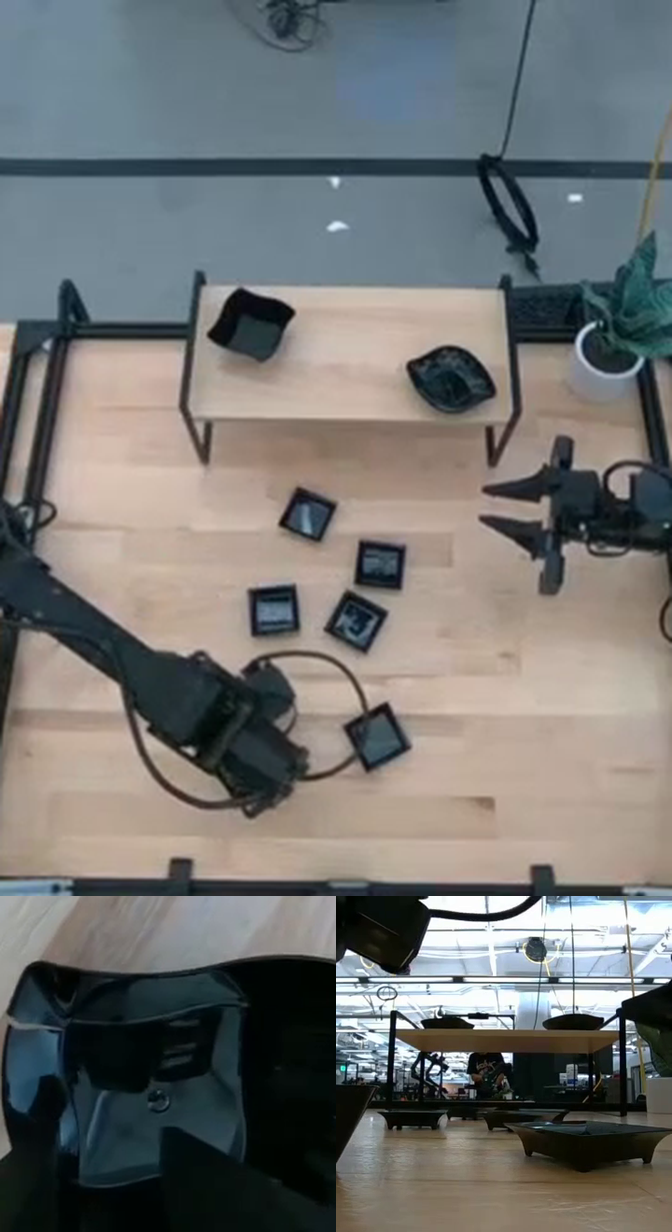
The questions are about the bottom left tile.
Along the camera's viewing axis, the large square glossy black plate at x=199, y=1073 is 0.112 metres out.
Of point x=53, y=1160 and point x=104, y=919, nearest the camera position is point x=53, y=1160.
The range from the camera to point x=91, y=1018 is 0.102 metres.
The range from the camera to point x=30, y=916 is 0.120 metres.
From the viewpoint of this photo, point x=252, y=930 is 0.139 metres away.
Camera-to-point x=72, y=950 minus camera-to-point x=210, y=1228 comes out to 0.044 metres.
